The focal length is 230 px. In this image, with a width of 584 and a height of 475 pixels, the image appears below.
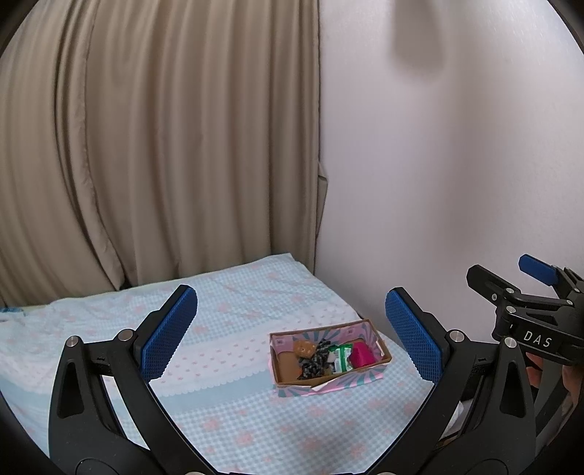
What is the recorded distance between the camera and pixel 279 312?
0.833 metres

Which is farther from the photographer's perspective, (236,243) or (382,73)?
(236,243)

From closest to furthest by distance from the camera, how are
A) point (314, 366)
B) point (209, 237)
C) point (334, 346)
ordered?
point (314, 366)
point (334, 346)
point (209, 237)

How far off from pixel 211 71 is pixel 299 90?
40.0 centimetres

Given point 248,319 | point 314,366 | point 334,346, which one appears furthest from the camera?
point 248,319

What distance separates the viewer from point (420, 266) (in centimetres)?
64.6

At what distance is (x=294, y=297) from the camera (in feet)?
2.968

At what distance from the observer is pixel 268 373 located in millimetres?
580

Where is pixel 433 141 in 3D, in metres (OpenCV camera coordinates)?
(0.400, -0.241, 0.512)

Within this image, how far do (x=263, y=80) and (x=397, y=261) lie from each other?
89.0 cm

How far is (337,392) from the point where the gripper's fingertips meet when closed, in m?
0.591

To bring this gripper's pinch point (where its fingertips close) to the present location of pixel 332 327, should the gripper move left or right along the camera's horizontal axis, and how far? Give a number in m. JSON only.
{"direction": "right", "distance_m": 0.122}

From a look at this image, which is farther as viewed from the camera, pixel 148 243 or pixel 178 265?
pixel 178 265

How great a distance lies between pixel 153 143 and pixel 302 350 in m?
0.935

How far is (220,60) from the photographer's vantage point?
679 mm

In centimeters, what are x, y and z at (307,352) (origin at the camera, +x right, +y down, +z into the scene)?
(4.3, 35.7, 56.7)

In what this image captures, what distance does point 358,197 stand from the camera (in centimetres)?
85.6

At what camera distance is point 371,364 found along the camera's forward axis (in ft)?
1.615

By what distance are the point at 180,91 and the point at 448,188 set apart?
3.196ft

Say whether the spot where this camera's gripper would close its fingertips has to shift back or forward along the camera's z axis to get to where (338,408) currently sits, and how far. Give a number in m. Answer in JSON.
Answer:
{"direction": "forward", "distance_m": 0.325}

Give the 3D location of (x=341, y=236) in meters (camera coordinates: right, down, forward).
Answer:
(0.223, 0.044, 1.004)

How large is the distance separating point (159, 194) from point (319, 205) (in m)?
0.759

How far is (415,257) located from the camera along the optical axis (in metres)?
0.660

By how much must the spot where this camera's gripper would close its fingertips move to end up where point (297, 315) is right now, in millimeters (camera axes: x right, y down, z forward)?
(20, 307, 692)

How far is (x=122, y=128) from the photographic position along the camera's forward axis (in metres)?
0.653

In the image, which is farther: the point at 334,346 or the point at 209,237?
the point at 209,237

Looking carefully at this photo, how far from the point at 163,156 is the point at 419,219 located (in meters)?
0.989
